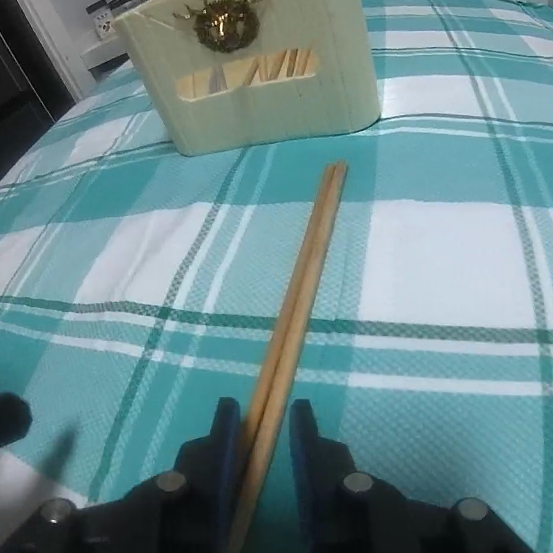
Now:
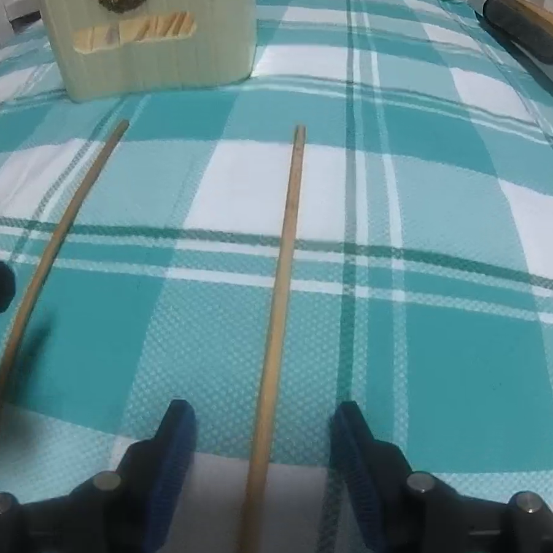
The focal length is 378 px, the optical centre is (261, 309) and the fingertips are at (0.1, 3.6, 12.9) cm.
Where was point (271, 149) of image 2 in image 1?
[434, 211]
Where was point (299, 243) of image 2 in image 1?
[492, 333]
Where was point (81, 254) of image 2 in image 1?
[236, 354]
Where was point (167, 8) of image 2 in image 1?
[281, 44]
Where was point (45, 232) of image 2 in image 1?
[183, 323]
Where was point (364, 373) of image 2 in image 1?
out of view
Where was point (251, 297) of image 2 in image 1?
[450, 407]
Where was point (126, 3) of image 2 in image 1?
[232, 41]
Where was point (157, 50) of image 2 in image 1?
[277, 93]
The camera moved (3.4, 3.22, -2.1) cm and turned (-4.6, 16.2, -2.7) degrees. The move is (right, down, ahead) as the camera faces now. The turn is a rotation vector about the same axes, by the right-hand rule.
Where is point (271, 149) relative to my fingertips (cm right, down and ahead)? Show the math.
Match in image 1: (434, 211)
Lens distortion: too large to triangulate
Depth by eye ≈ 20.7 cm
Right of the camera ≈ 0.6 cm
Down from the camera ≈ -9.3 cm
From the fingertips = (right, down, depth) - fingertips = (0.6, -9.3, 20.7) - (0.1, 3.6, 12.9) = (0.5, -12.9, 7.8) cm
Between the fingers? no
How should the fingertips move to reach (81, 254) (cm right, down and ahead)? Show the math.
Match in image 1: (236, 354)
Lens distortion: too large to triangulate
Depth by eye ≈ 17.2 cm
Right of the camera ≈ -9.0 cm
Down from the camera ≈ -2.7 cm
From the fingertips = (right, down, depth) - fingertips = (-9.0, -2.7, 17.2) - (0.1, 3.6, 12.9) = (-9.1, -6.3, 4.3) cm
Between the fingers? no
